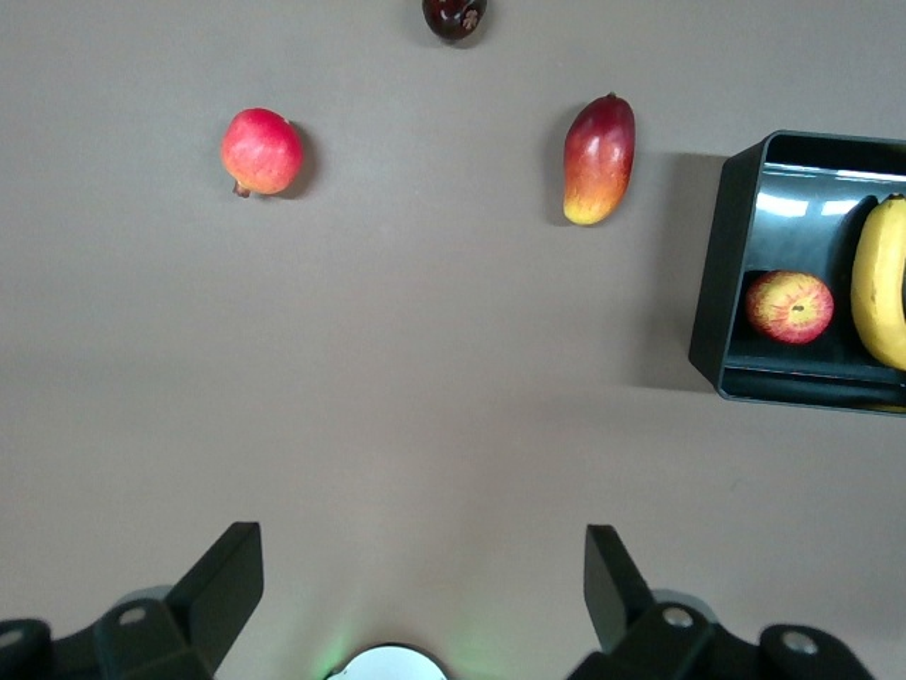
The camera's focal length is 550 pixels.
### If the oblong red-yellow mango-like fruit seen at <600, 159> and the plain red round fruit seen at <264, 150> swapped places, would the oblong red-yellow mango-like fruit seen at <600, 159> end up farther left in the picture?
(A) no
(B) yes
B

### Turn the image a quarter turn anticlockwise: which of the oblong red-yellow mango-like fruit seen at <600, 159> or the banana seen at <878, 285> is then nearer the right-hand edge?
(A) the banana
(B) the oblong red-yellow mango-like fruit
A

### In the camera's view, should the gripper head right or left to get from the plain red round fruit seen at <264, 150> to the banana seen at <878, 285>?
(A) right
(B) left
A

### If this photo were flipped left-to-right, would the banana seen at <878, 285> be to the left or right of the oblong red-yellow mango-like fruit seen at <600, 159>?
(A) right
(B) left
B

